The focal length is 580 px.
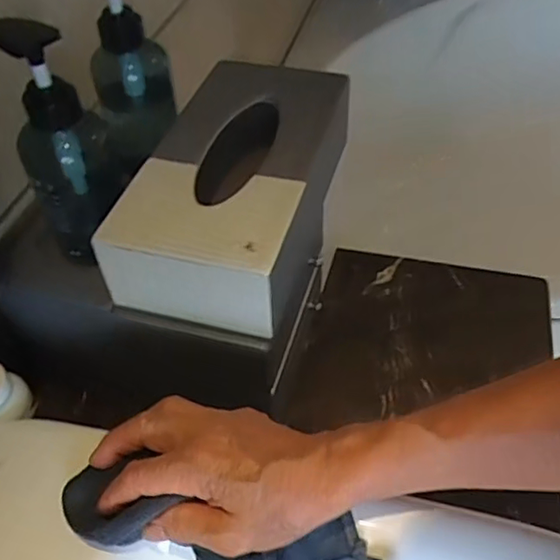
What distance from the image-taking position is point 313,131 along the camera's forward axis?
0.530m

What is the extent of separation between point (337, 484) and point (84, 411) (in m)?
0.295

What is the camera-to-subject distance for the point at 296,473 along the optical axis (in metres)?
0.313

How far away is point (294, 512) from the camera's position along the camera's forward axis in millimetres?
310

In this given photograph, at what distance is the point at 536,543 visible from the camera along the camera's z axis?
0.341m

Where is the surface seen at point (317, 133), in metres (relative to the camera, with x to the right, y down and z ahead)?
(0.034, -0.133, 0.532)

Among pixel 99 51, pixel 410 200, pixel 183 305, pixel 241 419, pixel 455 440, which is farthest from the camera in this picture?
pixel 410 200

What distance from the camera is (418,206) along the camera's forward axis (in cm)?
203.1

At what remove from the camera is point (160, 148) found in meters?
0.530

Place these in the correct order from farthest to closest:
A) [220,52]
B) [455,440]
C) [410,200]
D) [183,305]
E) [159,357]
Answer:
[410,200]
[220,52]
[159,357]
[183,305]
[455,440]

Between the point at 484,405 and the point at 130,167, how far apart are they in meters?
0.365

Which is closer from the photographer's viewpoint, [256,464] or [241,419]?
[256,464]

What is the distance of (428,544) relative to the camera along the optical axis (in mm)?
344

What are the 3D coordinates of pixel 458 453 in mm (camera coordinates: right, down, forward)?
(96, 93, 310)

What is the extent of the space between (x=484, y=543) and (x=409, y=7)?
135.2 cm

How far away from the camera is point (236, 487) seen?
309 mm

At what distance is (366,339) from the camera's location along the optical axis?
56.7 centimetres

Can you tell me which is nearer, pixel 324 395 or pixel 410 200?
pixel 324 395

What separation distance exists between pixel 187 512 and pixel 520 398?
194 mm

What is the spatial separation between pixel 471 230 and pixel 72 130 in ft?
6.575

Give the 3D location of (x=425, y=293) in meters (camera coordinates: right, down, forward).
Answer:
(0.150, 0.013, 0.599)

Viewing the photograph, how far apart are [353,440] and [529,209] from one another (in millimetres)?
1946
